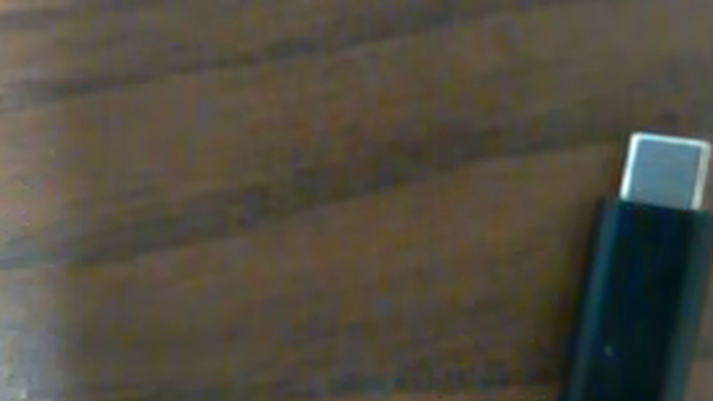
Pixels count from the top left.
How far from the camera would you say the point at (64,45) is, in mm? The camera sees the point at (64,45) at a depth of 87 mm.
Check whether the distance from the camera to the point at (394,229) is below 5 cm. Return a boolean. false
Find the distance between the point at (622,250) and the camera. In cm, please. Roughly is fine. The estimated depth of the point at (622,250) from the camera is 8 cm.
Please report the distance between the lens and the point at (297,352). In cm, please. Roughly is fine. Looking through the camera, the point at (297,352) is about 9 cm away.
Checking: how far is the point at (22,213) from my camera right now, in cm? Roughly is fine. The estimated depth of the point at (22,213) from the camera is 9 cm.
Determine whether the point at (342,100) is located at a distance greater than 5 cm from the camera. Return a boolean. true
